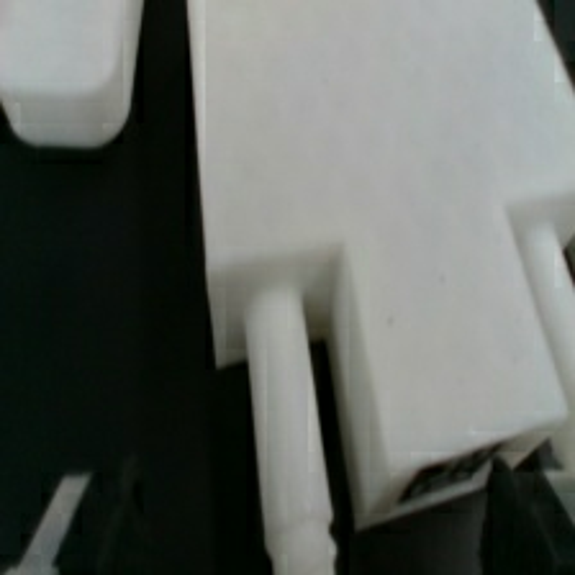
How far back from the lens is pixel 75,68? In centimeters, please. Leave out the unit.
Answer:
10.9
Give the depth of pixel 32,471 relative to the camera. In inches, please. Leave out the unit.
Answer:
3.8
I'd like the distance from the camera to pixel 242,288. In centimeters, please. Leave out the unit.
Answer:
8.8
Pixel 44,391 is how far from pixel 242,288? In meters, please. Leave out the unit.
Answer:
0.056
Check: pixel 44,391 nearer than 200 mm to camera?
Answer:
yes
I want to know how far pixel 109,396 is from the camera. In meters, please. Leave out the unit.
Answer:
0.104
